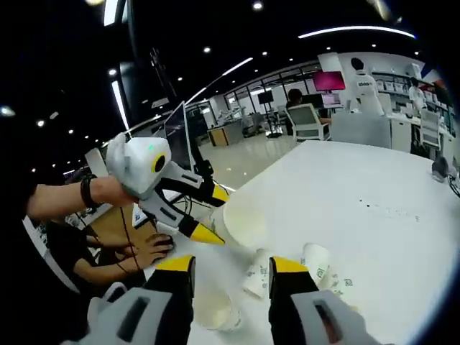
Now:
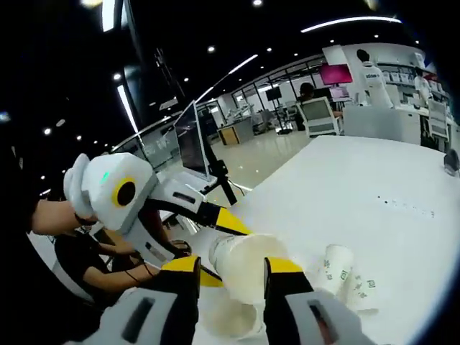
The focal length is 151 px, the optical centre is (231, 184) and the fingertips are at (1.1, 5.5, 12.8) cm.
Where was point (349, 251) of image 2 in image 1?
[326, 250]
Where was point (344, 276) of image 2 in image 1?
[321, 274]
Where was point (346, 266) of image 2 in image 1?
[323, 264]
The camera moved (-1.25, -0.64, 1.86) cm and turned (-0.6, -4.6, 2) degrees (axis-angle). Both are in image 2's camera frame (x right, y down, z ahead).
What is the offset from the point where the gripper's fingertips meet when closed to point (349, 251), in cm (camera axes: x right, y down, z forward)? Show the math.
Same point in image 1: (326, 250)
Lens distortion: too large to triangulate
Depth by eye ≈ 18.4 cm
Right of the camera ≈ 20.8 cm
Down from the camera ≈ 11.8 cm
From the fingertips = (right, down, depth) - fingertips = (20.8, 11.8, 18.4) - (1.1, 5.5, 12.8) = (19.7, 6.3, 5.6) cm
Between the fingers? no
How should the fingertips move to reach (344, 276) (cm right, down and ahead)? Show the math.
Same point in image 1: (321, 274)
Lens distortion: too large to triangulate
Depth by eye ≈ 16.2 cm
Right of the camera ≈ 19.0 cm
Down from the camera ≈ 15.4 cm
From the fingertips = (right, down, depth) - fingertips = (19.0, 15.4, 16.2) - (1.1, 5.5, 12.8) = (17.9, 9.9, 3.4) cm
Between the fingers? no
